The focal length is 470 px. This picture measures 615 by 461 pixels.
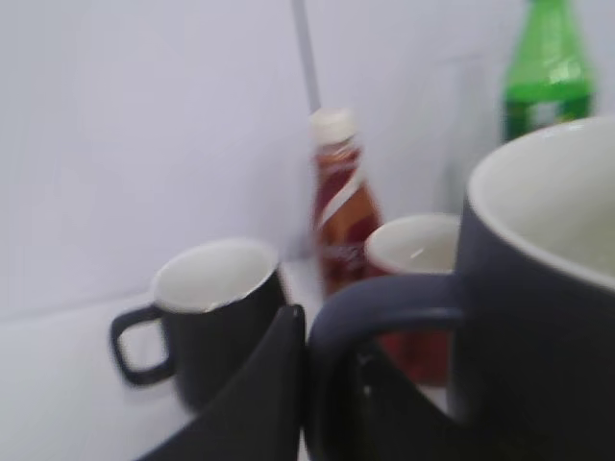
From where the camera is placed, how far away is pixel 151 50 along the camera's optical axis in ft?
1.239

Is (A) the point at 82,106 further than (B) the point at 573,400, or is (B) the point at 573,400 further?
(A) the point at 82,106

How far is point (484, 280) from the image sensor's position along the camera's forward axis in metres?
0.078

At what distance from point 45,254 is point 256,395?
1.339 ft

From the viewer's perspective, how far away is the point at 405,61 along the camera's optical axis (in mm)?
423

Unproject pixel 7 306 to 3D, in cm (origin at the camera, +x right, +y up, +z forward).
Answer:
(-27.1, -8.3, 43.1)

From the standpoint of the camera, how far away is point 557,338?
0.067 metres

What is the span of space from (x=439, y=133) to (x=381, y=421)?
41.5 cm

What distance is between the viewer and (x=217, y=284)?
1.087 feet

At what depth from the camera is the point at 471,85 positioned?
1.454 ft

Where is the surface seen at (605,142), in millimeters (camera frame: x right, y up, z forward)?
(68, 16, 109)

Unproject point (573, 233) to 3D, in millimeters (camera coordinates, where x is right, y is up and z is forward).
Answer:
(63, -5, 114)

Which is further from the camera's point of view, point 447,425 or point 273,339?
point 273,339

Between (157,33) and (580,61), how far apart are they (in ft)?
1.022

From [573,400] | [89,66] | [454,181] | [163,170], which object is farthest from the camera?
[454,181]

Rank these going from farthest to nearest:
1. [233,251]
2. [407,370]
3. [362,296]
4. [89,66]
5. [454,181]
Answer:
[454,181], [89,66], [233,251], [407,370], [362,296]

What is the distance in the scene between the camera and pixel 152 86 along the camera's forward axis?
0.388 metres

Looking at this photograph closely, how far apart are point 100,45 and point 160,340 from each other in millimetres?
236

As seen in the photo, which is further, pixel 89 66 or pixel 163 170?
pixel 163 170

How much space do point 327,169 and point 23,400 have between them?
271 millimetres

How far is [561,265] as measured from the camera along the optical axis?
2.56 inches

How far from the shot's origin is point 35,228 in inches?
16.14

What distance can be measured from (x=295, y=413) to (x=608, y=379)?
1.77 inches
